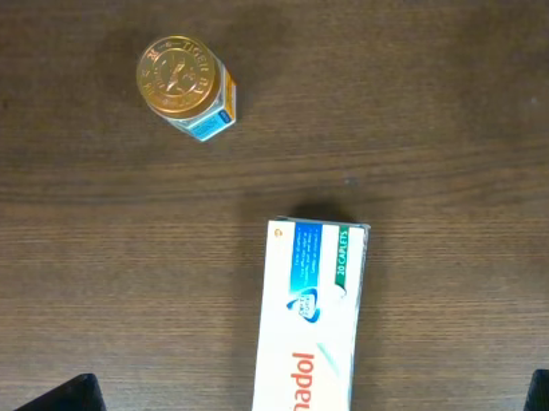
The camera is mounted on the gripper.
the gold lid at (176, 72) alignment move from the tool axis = 6.8cm to the left / 5.4cm up
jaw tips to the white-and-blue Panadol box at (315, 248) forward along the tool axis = 12.8cm
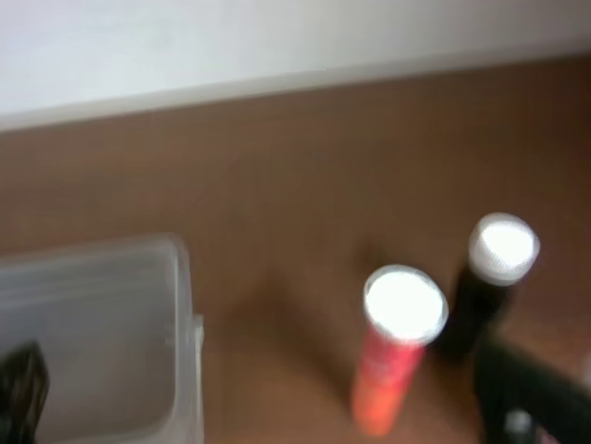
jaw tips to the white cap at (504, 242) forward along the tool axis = 13.1cm
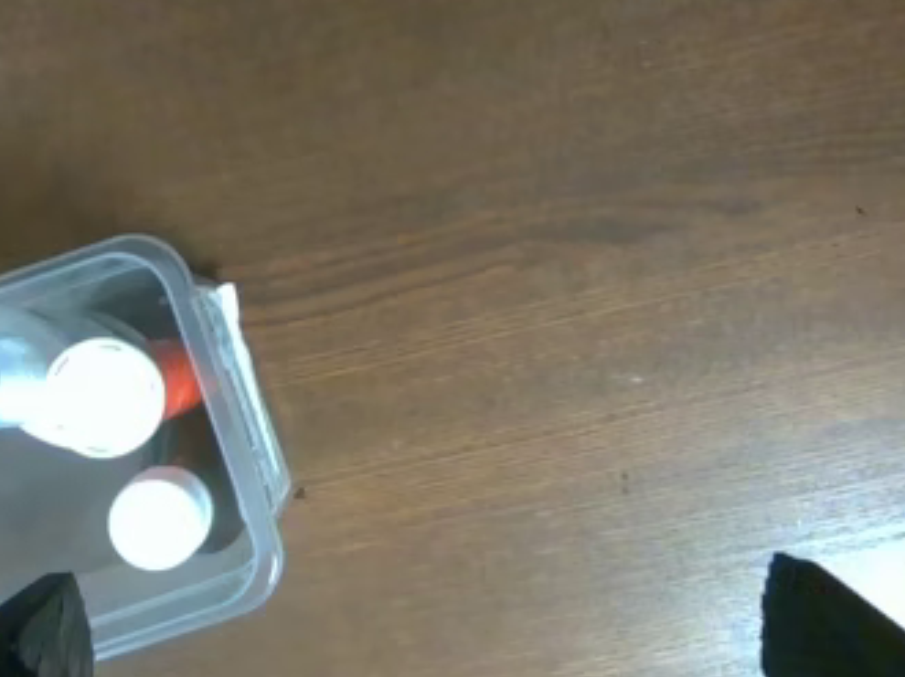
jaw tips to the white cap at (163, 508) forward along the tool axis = 15.5cm
